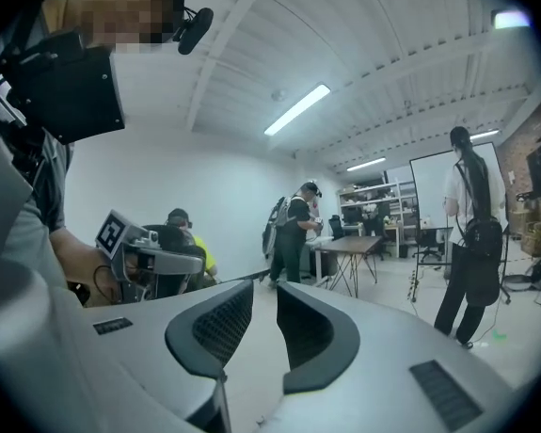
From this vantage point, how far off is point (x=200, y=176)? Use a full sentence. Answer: In camera coordinates, point (x=200, y=176) has a depth of 2442 millimetres.
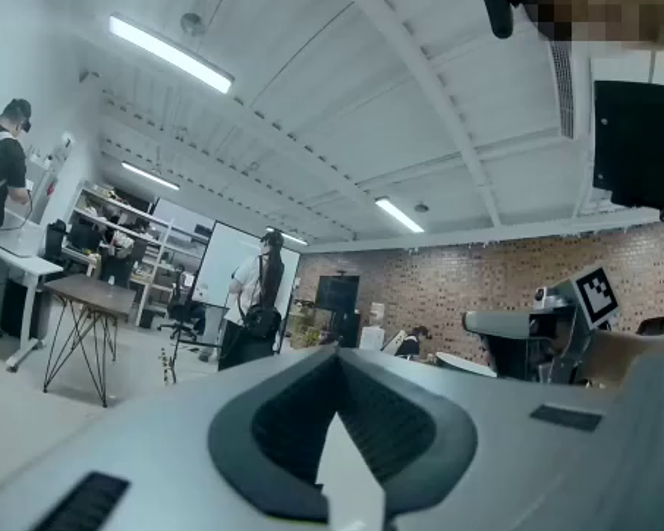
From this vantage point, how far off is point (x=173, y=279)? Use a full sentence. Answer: In camera coordinates, point (x=173, y=279) has a depth of 4913 millimetres.
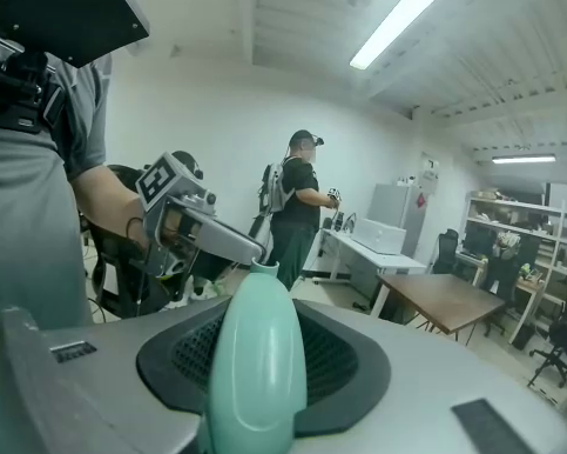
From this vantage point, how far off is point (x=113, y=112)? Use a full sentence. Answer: In camera coordinates, point (x=113, y=112) has a depth of 1730 millimetres.
